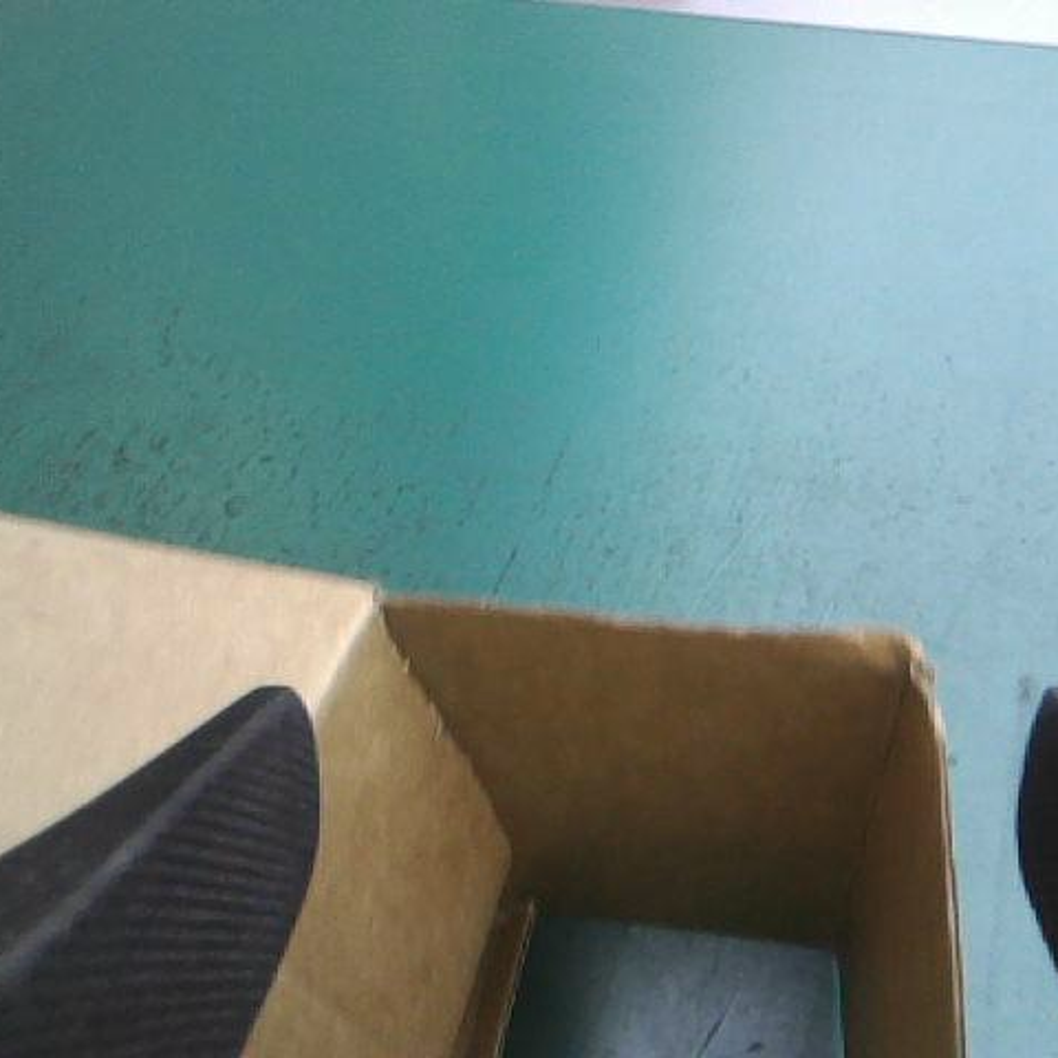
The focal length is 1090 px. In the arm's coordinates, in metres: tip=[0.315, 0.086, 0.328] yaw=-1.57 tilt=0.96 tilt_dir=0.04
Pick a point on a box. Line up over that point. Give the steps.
Box: pixel (530, 761)
Spot straight below the gripper: (690, 1055)
Gap right in the picture ≈ -0.038 m
Gap up in the picture ≈ 0.053 m
Picture right, in the arm's axes = (cos(yaw), sin(yaw)) = (cos(-1.57), sin(-1.57)) = (0.001, -1.000)
Picture up, in the arm's axes = (-sin(yaw), cos(yaw)) = (1.000, 0.001)
Move = gap right × picture right + gap up × picture up = -0.038 × (0.001, -1.000) + 0.053 × (1.000, 0.001) = (0.053, 0.038) m
Target = tip + move = (0.315, 0.086) + (0.053, 0.038) = (0.368, 0.124) m
Distance to move = √(0.053² + 0.038²) = 0.065 m
Already lined up (within 0.02 m)? 0.065 ≥ 0.02, so no
